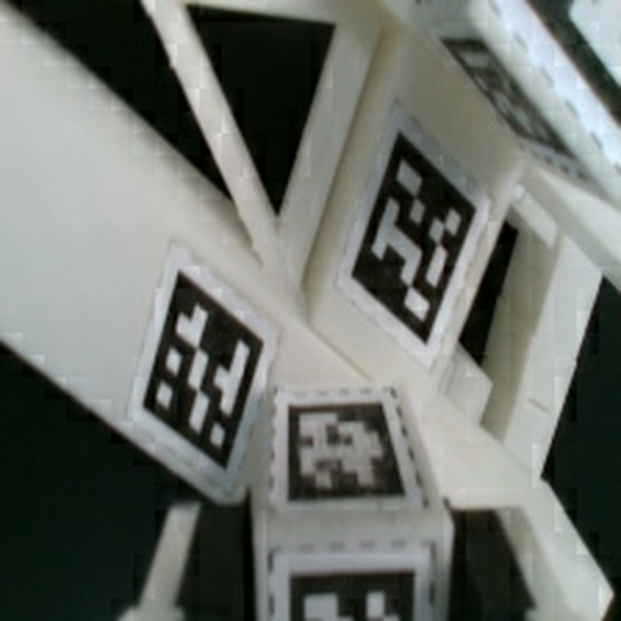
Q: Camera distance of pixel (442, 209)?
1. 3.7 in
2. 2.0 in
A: 1.
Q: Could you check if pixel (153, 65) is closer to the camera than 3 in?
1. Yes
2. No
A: 2.
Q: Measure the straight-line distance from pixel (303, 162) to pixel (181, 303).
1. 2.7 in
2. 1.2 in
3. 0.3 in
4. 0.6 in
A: 2.
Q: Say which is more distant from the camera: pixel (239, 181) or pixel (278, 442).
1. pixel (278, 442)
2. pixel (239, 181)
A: 2.
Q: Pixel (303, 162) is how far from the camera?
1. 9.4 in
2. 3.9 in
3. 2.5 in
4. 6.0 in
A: 2.
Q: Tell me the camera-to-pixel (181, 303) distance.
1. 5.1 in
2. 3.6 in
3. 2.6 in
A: 2.
